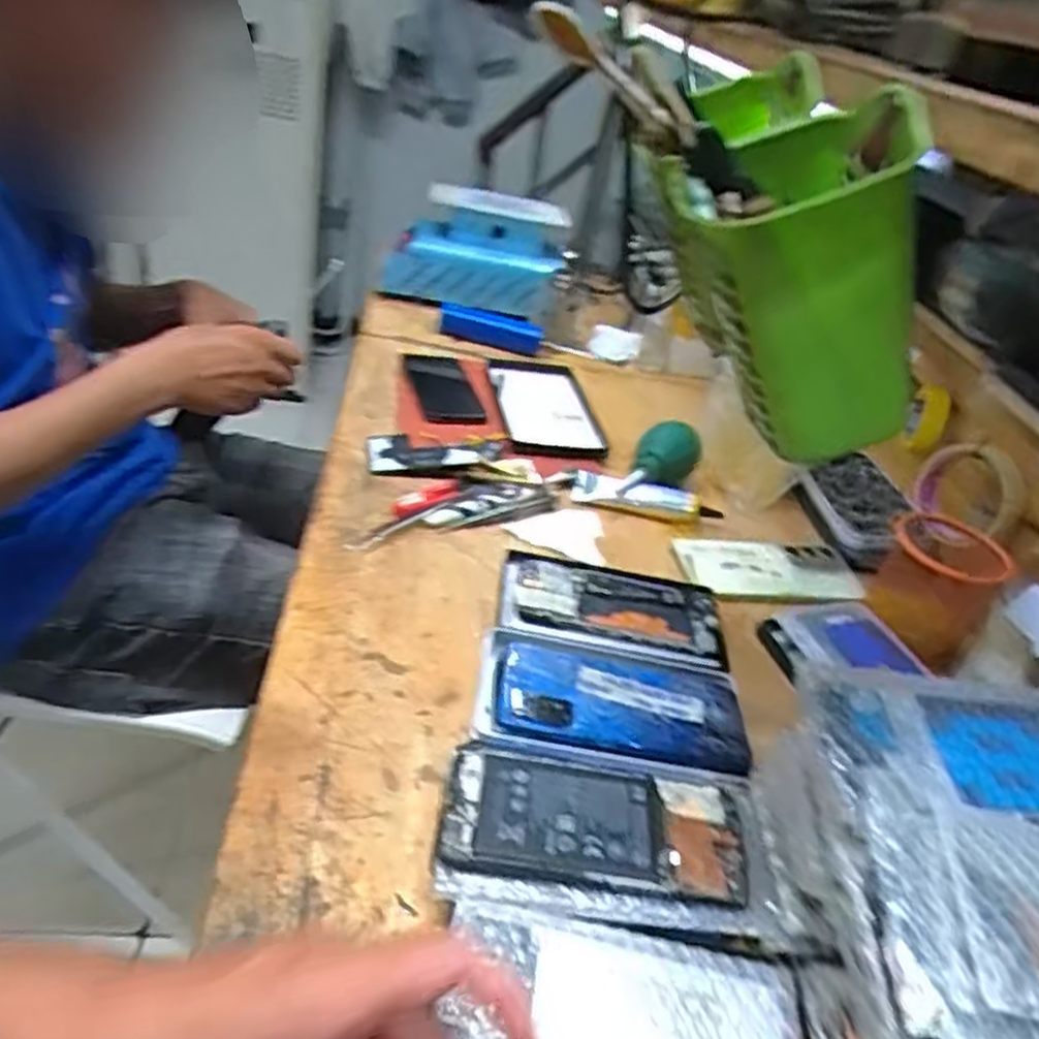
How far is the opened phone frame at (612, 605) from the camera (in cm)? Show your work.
Edges: (501, 586), (723, 634)
True size ≈ 17.5 cm
Apparent size = √((723 - 501)² + (634 - 586)²) = 227 px
Focal length ≈ 830 px
Depth = focal length × true size / apparent size = 830 × 17.5 / 227 = 64.0 cm
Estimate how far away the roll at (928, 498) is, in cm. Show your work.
Edges: (921, 466), (1024, 508)
True size ≈ 9.5 cm
Apparent size = √((1024 - 921)² + (508 - 466)²) = 111 px
Depth = focal length × true size / apparent size = 830 × 9.5 / 111 = 71.0 cm
